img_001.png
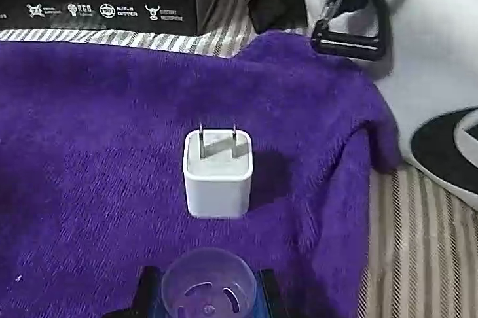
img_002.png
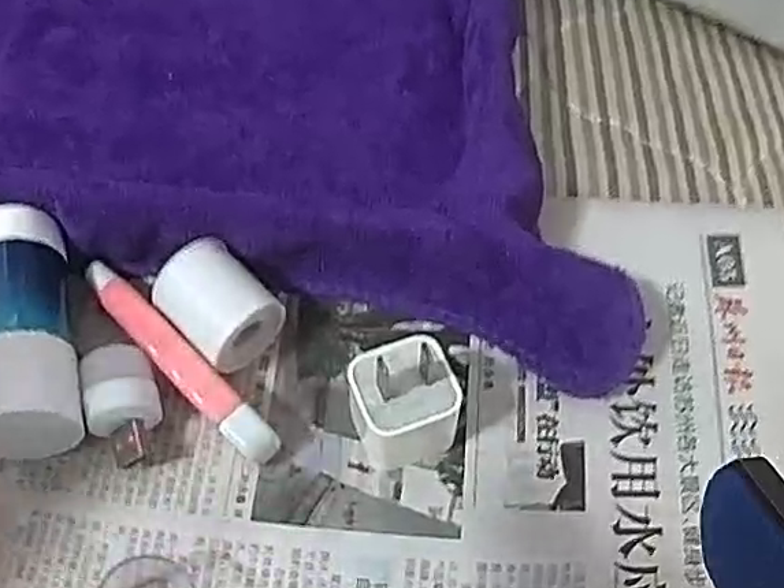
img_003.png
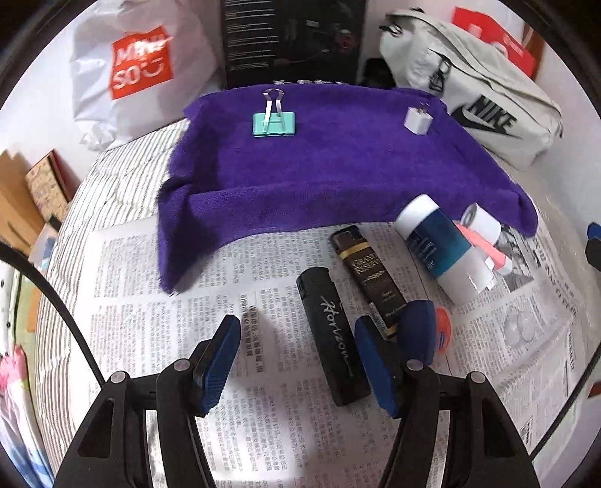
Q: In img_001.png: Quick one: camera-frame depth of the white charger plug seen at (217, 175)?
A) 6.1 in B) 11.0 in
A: A) 6.1 in
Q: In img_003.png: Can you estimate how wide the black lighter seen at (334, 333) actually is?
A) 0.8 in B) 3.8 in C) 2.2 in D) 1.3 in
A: A) 0.8 in
